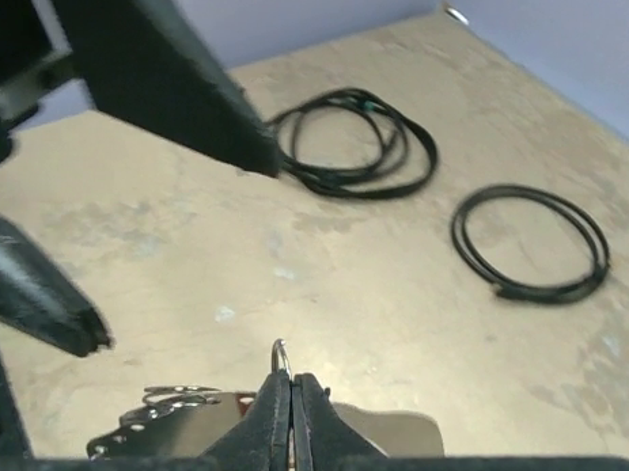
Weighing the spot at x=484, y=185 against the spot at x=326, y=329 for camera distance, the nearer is the spot at x=326, y=329.
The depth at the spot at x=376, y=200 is 62.2 cm.
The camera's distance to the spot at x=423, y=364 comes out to 49.4 cm.
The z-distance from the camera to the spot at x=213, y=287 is 53.5 cm.
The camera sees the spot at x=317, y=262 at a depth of 56.1 cm.
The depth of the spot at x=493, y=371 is 49.4 cm.
